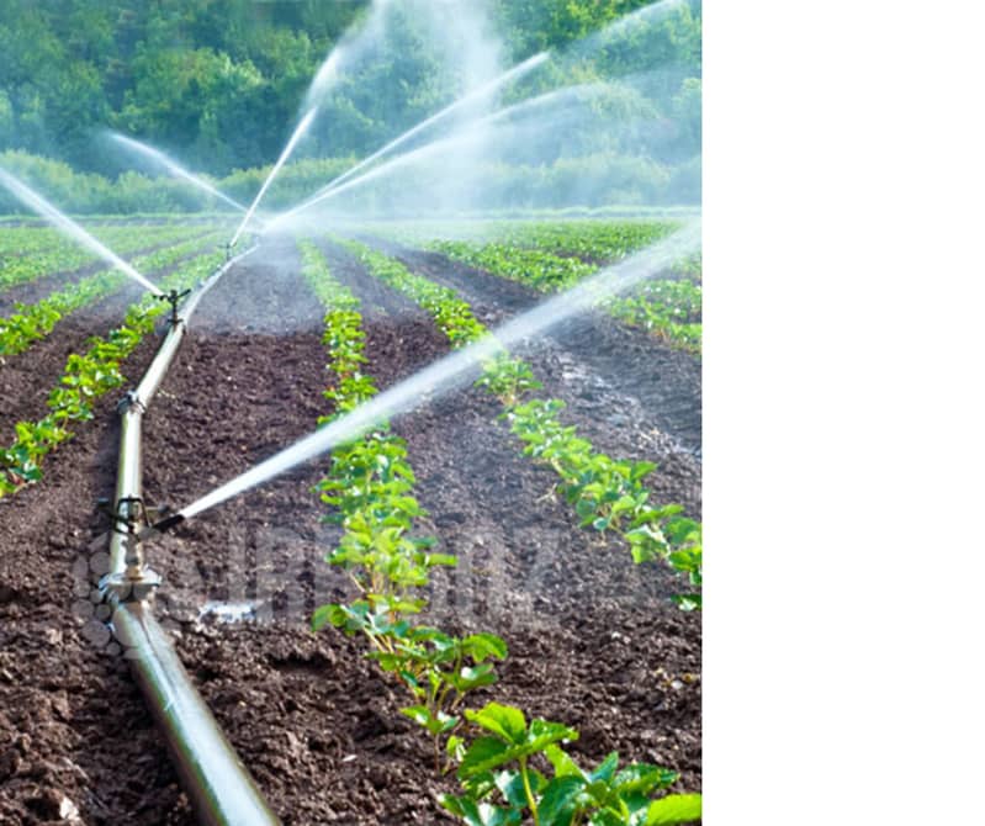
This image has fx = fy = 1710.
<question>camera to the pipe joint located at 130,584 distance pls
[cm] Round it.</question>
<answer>Roughly 471 cm from the viewpoint.</answer>
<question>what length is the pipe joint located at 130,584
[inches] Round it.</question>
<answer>Roughly 7 in.</answer>
